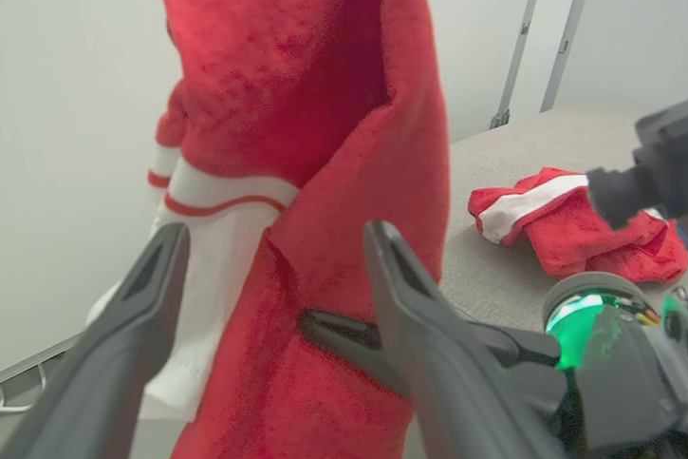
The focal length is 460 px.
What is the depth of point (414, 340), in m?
0.070
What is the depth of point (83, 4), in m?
0.577
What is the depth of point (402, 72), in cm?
10.0
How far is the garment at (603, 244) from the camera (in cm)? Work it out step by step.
Physical size ~ 18.1 cm
Edges: (498, 188), (673, 281)
Size in pixels = sqrt((673 - 498)**2 + (281 - 188)**2) = 198 px
Distance = focal length * physical size / size in pixels = 460 * 18.1 / 198 = 42.1 cm
